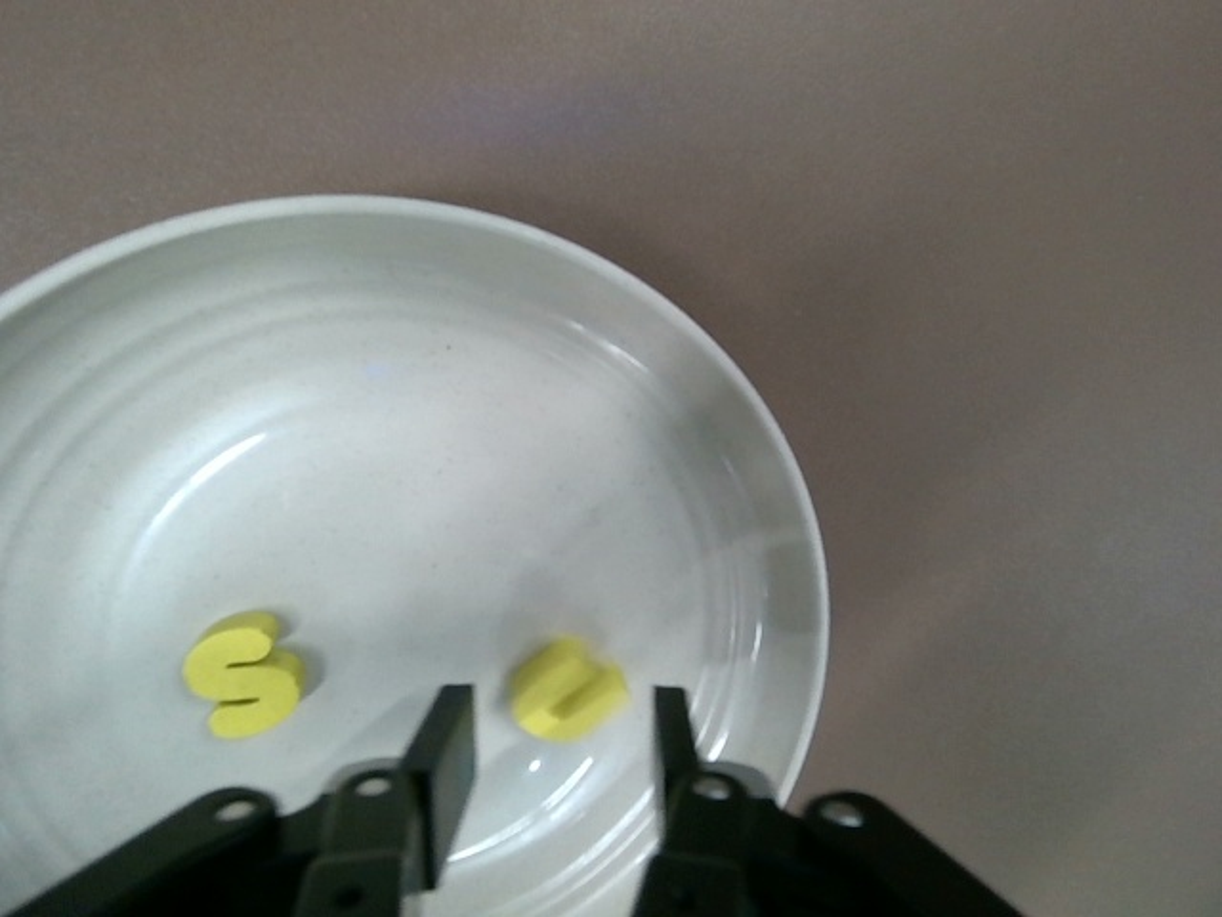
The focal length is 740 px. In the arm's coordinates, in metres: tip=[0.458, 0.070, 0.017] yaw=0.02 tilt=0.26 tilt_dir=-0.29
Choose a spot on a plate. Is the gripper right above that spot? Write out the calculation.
Plate: at (573, 268)
Spot straight below the gripper: (563, 719)
Gap right in the image ≈ 0.003 m
Gap up in the image ≈ 0.099 m
Image right, in the arm's axes = (cos(yaw), sin(yaw)) = (cos(0.02), sin(0.02)) = (1.000, 0.020)
Image up, in the arm's axes = (-sin(yaw), cos(yaw)) = (-0.020, 1.000)
Move = gap right × image right + gap up × image up = 0.003 × (1.000, 0.020) + 0.099 × (-0.020, 1.000) = (0.001, 0.099) m
New position = tip + move = (0.458, 0.070) + (0.001, 0.099) = (0.459, 0.169) m
Length of the move = √(0.001² + 0.099²) = 0.099 m
Lined up (within 0.02 m)? 0.099 ≥ 0.02, so no
